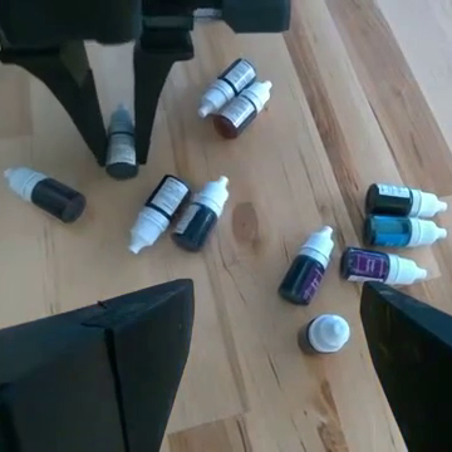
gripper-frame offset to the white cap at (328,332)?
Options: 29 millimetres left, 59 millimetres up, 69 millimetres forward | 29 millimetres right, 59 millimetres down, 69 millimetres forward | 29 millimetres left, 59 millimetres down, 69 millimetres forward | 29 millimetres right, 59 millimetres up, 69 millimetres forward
29 millimetres right, 59 millimetres down, 69 millimetres forward
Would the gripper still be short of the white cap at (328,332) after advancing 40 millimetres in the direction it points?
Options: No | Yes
Yes
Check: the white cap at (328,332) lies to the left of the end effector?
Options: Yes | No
No
